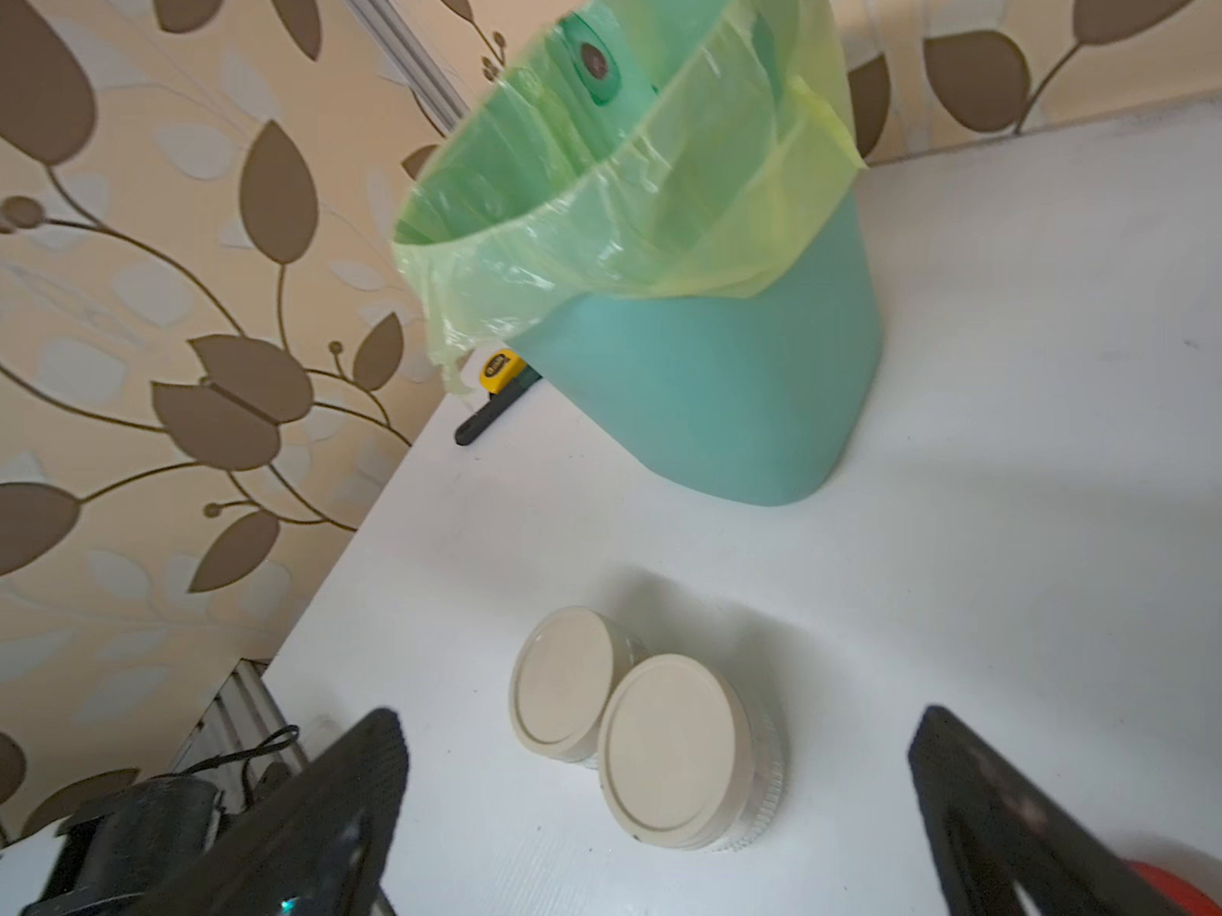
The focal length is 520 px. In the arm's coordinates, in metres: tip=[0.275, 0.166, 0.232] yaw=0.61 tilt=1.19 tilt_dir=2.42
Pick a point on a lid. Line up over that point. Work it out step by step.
Lid: pixel (676, 763)
Going straight down, the gripper lands at: (898, 831)
Gap right in the picture ~ -0.086 m
Gap up in the picture ~ 0.024 m
Picture right, in the arm's axes = (cos(yaw), sin(yaw)) = (cos(0.61), sin(0.61)) = (0.820, 0.573)
Picture up, in the arm's axes = (-sin(yaw), cos(yaw)) = (-0.573, 0.820)
Move = gap right * picture right + gap up * picture up = -0.086 * (0.820, 0.573) + 0.024 * (-0.573, 0.820) = (-0.084, -0.030) m
New position = tip + move = (0.275, 0.166) + (-0.084, -0.030) = (0.191, 0.136) m
Distance to move = sqrt((-0.084)**2 + (-0.030)**2) = 0.089 m
Lined up already (within 0.02 m)? 0.089 >= 0.02, so no
